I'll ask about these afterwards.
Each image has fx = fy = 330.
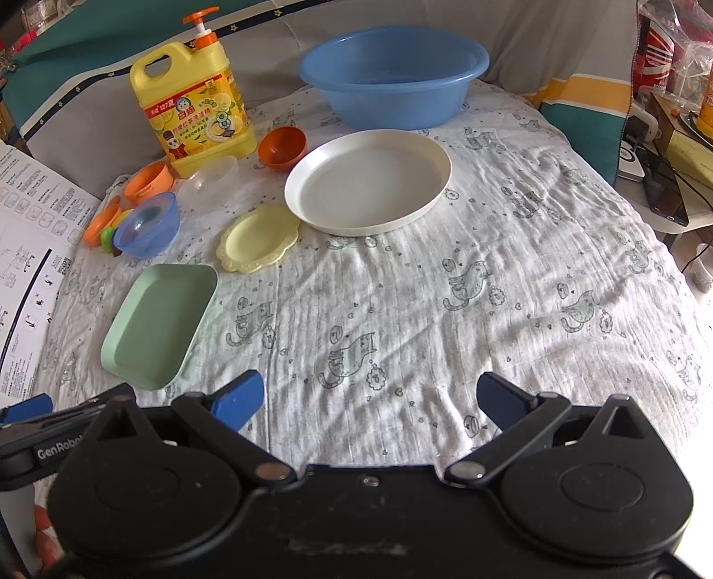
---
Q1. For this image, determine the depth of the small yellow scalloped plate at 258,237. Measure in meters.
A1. 0.347 metres

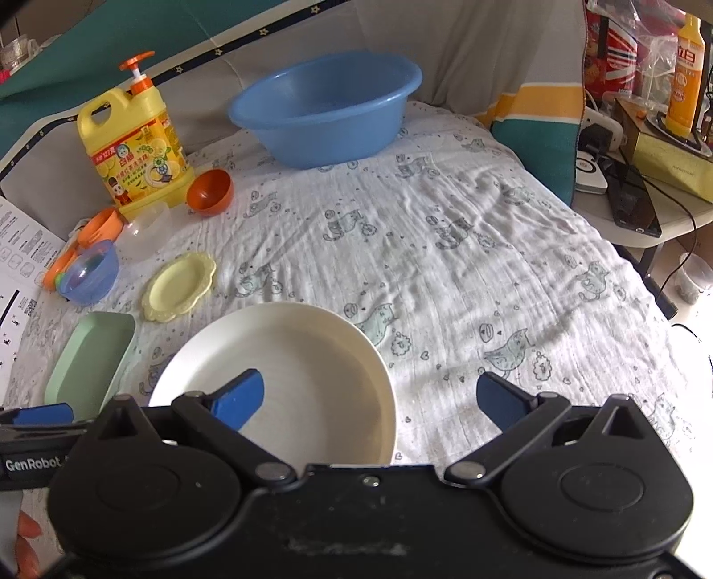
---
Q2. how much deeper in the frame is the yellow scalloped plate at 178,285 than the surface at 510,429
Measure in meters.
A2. 0.252 metres

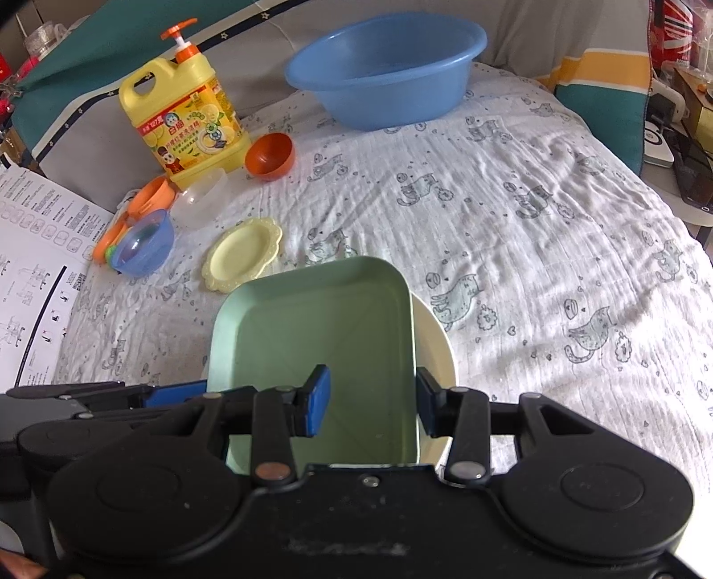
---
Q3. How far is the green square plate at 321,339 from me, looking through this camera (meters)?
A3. 0.178 metres

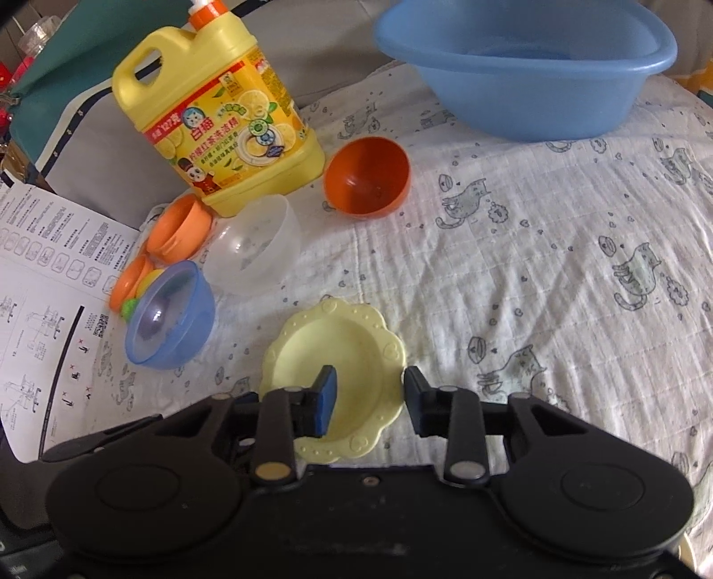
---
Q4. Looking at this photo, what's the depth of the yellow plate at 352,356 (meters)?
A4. 0.166 metres

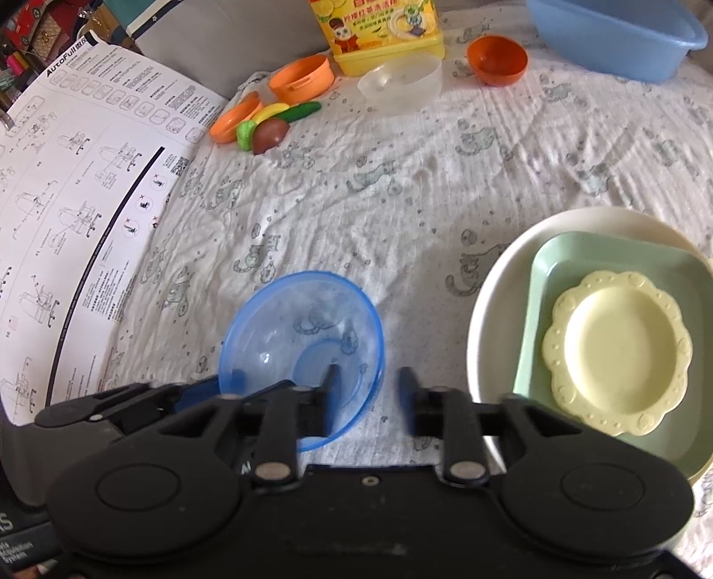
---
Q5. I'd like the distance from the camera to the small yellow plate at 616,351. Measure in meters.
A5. 0.148 metres

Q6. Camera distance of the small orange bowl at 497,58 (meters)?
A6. 0.274 metres

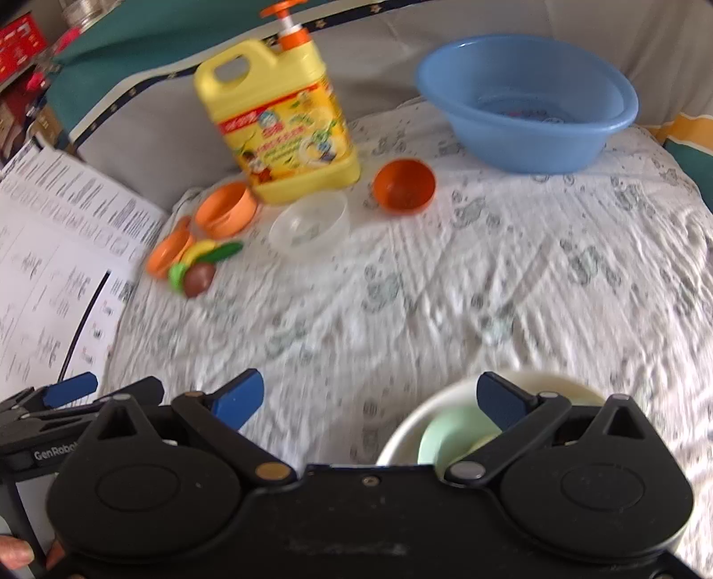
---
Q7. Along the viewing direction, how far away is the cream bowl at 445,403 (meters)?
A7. 0.211 metres

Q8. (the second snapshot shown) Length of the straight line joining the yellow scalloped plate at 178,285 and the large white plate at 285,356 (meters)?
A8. 0.177 metres

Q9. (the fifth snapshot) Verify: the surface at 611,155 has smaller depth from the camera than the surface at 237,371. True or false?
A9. False

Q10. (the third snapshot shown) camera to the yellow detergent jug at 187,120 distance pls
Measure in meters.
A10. 0.373 metres

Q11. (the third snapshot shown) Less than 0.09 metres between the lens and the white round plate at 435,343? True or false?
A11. False

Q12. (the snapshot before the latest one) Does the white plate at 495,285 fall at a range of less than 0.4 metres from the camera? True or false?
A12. True

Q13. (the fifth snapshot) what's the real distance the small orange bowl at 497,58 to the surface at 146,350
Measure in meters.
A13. 0.495 metres

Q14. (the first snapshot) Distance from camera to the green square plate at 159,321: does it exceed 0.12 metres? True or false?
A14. True

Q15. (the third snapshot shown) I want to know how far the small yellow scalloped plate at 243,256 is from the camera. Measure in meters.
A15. 0.328 metres

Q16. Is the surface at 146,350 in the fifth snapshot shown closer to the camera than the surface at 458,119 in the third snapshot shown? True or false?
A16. True

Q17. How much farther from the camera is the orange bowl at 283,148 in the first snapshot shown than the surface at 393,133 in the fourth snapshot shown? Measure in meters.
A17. 0.103 metres

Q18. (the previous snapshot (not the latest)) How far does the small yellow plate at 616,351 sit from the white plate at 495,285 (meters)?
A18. 0.085 metres

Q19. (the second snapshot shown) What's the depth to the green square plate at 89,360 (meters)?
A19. 0.270 metres

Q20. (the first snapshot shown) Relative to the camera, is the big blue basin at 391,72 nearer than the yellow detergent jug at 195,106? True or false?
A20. False

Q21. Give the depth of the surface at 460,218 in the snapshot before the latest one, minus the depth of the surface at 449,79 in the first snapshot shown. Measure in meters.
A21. -0.091 metres

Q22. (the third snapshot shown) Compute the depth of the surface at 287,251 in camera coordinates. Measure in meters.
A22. 0.310 metres

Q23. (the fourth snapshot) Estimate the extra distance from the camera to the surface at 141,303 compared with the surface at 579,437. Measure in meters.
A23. 0.211 metres

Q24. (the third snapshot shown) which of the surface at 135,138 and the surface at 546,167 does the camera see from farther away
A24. The surface at 135,138

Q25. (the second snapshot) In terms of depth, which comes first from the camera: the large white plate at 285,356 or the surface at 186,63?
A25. The large white plate at 285,356

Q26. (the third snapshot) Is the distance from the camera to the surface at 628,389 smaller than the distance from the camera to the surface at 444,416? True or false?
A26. False

